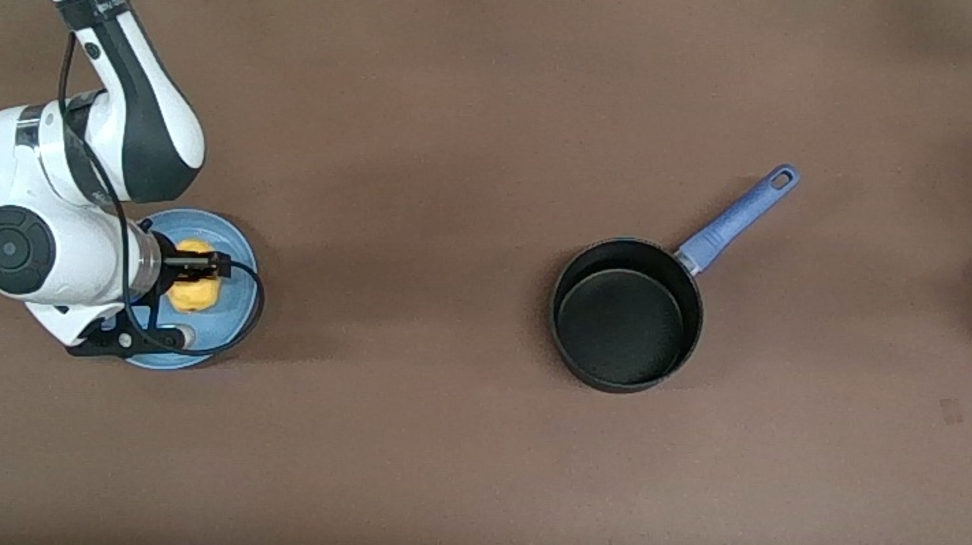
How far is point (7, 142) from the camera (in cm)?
72.8
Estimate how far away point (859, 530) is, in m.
0.999
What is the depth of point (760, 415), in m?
1.039
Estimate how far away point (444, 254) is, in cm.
110.2
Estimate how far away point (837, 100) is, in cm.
116.7
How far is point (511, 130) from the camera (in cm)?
115.2
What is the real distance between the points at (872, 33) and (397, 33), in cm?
64.1
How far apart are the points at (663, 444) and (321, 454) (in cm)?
39.4
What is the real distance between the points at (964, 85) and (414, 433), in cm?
84.2
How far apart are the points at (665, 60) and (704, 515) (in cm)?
58.1
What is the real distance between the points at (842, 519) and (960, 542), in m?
0.129
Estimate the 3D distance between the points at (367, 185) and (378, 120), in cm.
9.1
